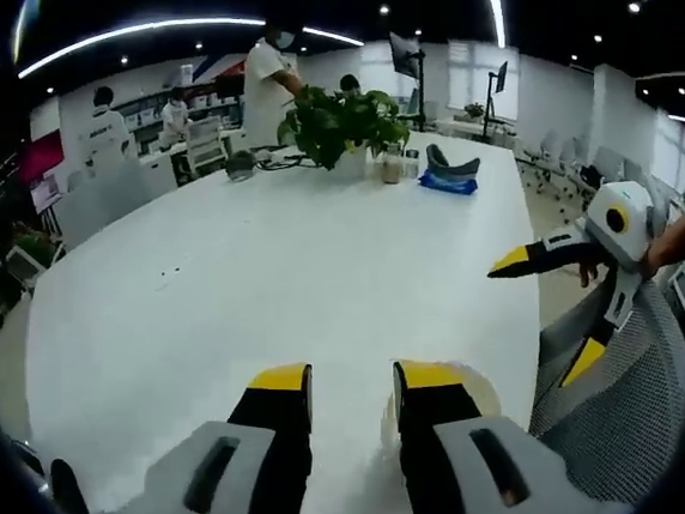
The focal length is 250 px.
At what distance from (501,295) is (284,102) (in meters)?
1.388

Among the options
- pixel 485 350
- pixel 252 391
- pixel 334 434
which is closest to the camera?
pixel 252 391

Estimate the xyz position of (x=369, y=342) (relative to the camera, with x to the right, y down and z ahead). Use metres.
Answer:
(0.032, 0.104, 0.296)

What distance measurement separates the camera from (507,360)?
0.804 ft

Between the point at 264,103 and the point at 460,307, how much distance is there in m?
1.371

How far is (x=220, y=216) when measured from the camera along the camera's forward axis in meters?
0.609

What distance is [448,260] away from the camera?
41.6 centimetres

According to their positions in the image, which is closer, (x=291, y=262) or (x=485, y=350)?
(x=485, y=350)

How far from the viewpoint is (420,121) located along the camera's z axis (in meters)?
1.879

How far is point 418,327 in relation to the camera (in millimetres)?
307

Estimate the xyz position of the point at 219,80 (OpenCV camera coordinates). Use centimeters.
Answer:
(-191.7, -265.1, 283.3)

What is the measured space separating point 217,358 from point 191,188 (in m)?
0.833

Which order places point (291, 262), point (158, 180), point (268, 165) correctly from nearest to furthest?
point (291, 262)
point (268, 165)
point (158, 180)

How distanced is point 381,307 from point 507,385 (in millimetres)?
199

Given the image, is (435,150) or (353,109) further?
(435,150)

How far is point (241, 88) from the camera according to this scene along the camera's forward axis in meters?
3.112

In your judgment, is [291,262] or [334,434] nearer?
[334,434]

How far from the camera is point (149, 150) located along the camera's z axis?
3296mm

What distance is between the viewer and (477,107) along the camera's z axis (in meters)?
3.124

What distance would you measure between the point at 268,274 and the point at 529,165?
5.554 m

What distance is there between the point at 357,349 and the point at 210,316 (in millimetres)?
218

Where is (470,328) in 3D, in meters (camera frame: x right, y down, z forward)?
(0.167, 0.097, 0.294)

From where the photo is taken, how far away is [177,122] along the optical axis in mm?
2846
